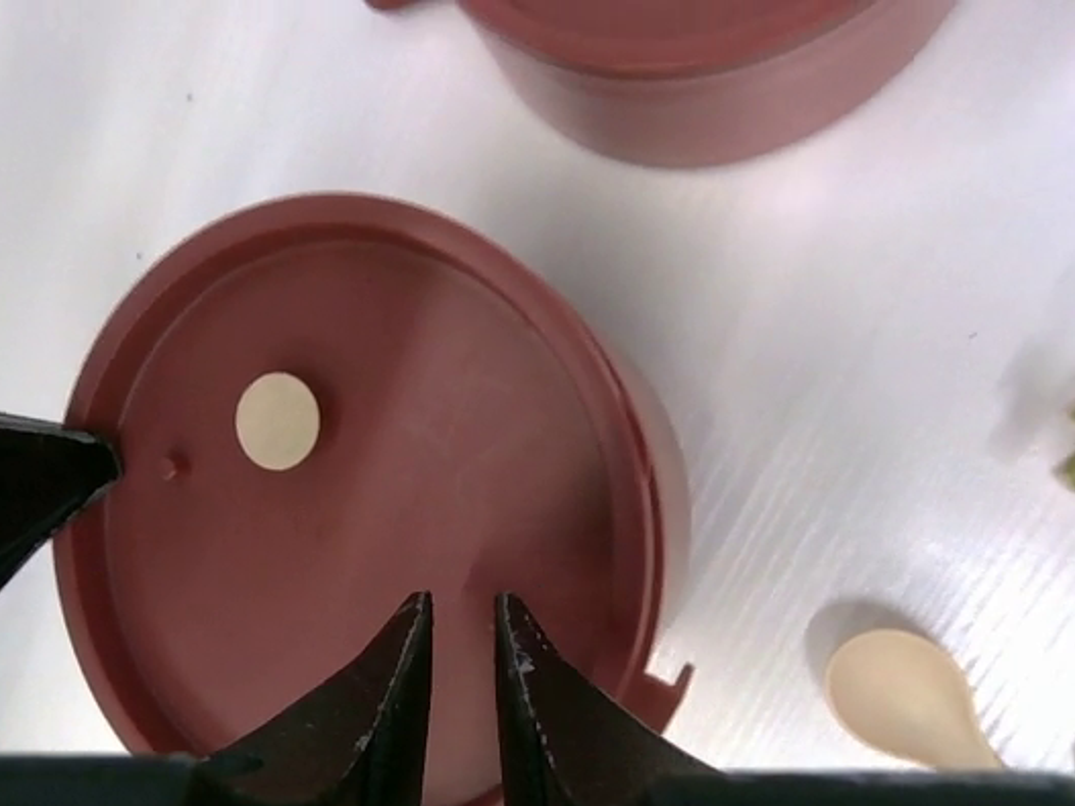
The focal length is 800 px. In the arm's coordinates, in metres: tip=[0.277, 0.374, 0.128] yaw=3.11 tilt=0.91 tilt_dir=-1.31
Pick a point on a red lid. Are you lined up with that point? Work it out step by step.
Red lid: pixel (476, 468)
Where the gripper would land, going straight down: (490, 592)
Gap right in the picture ≈ -0.004 m
Gap up in the picture ≈ 0.026 m
Picture right, in the arm's axes = (cos(yaw), sin(yaw)) = (cos(3.11), sin(3.11)) = (-1.000, 0.032)
Picture up, in the arm's axes = (-sin(yaw), cos(yaw)) = (-0.032, -1.000)
Move = gap right · picture right + gap up · picture up = -0.004 · (-1.000, 0.032) + 0.026 · (-0.032, -1.000) = (0.003, -0.026) m
New position = tip + move = (0.277, 0.374) + (0.003, -0.026) = (0.280, 0.348) m
Length of the move = √(0.003² + (-0.026)²) = 0.026 m
Lined up (within 0.02 m)? 0.026 ≥ 0.02, so no
